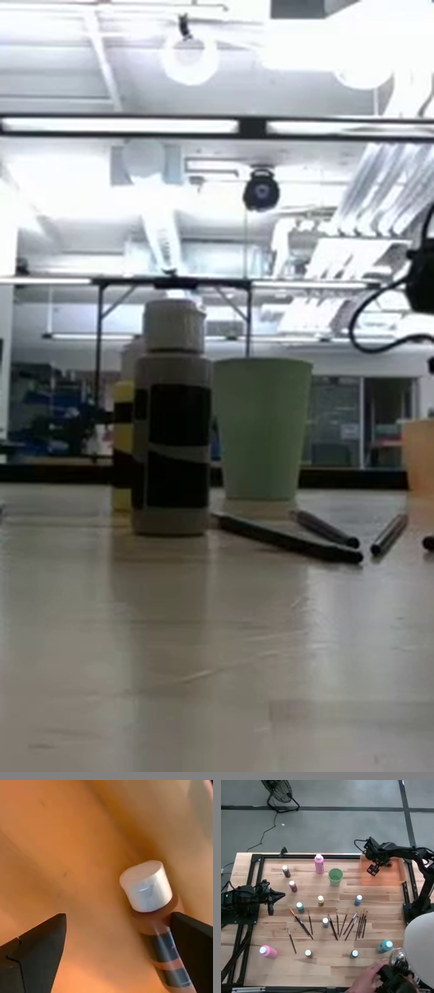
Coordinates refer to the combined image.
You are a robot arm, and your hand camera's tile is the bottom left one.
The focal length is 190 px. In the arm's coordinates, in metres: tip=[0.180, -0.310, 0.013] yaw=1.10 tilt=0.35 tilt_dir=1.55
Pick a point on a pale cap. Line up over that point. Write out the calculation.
Pale cap: pixel (148, 890)
Where the gripper would land: (108, 906)
Gap right in the image ≈ 0.014 m
Gap up in the image ≈ 0.017 m
Image right, in the arm's axes = (cos(yaw), sin(yaw)) = (cos(1.10), sin(1.10)) = (0.454, 0.891)
Image up, in the arm's axes = (-sin(yaw), cos(yaw)) = (-0.891, 0.454)
Move = gap right × image right + gap up × image up = 0.014 × (0.454, 0.891) + 0.017 × (-0.891, 0.454) = (-0.009, 0.020) m
New position = tip + move = (0.180, -0.310) + (-0.009, 0.020) = (0.171, -0.290) m
Length of the move = √((-0.009)² + 0.020²) = 0.022 m
Lined up before the move (within 0.02 m)? 0.022 ≥ 0.02, so no
